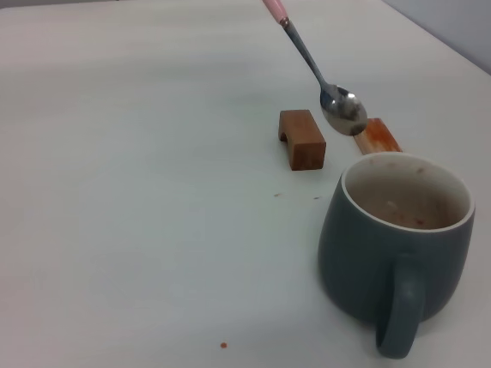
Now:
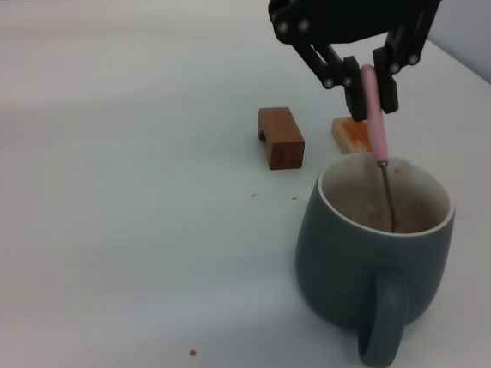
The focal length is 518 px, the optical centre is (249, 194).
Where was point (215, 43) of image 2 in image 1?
[237, 48]
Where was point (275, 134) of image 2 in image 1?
[298, 135]
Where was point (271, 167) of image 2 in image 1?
[293, 168]
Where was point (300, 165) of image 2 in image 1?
[321, 166]
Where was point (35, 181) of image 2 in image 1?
[67, 180]
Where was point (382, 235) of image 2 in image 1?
[403, 230]
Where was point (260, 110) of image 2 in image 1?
[281, 112]
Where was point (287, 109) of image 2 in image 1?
[308, 111]
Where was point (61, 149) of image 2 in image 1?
[91, 150]
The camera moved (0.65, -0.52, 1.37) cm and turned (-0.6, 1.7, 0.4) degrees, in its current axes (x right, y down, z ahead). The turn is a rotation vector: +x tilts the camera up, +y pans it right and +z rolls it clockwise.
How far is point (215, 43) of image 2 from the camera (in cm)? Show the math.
Same point in image 1: (237, 48)
Lens distortion: small
With the camera's turn undone = (237, 48) rotated by (0.6, -1.7, -0.4) degrees = (221, 42)
Shift in x = 221 - 215 = 6 px, too small to triangulate
Depth ≈ 67.1 cm
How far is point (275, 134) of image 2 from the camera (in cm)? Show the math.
Same point in image 1: (298, 135)
Lens distortion: small
With the camera's turn undone = (298, 135) rotated by (0.6, -1.7, -0.4) degrees = (282, 129)
Shift in x = 282 - 275 = 7 px, too small to triangulate
Depth ≈ 45.2 cm
